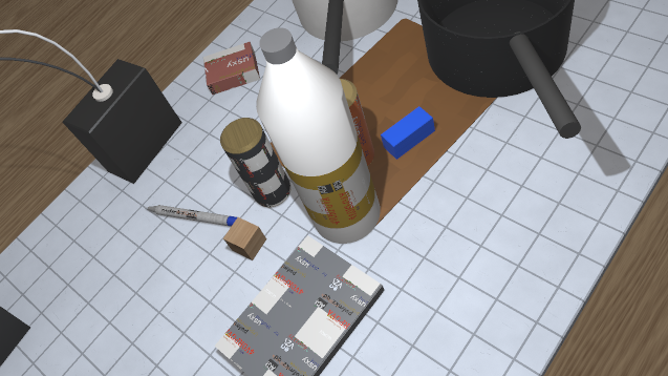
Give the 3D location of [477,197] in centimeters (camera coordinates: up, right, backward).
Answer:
(-1.2, 17.7, -78.2)

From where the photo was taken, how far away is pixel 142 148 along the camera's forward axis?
90.3cm

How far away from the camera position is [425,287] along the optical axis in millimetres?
736

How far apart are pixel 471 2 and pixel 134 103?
1.703 feet

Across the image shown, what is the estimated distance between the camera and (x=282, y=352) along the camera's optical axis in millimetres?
715

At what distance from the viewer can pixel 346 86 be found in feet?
2.441

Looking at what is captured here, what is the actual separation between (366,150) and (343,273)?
0.538 ft

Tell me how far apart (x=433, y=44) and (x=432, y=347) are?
0.389m

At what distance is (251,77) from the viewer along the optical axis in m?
0.964

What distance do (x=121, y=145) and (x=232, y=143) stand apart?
21.8 cm

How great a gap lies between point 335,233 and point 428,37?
0.295m

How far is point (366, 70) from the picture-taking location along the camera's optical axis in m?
0.932

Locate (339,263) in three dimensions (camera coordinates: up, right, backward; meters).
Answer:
(-0.090, 0.006, -0.759)

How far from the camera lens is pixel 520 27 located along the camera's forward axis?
0.905 m

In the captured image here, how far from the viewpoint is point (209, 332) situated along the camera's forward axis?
765 millimetres

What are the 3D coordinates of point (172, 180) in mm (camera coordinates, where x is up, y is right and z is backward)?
(11, -233, -905)

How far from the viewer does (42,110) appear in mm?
2211
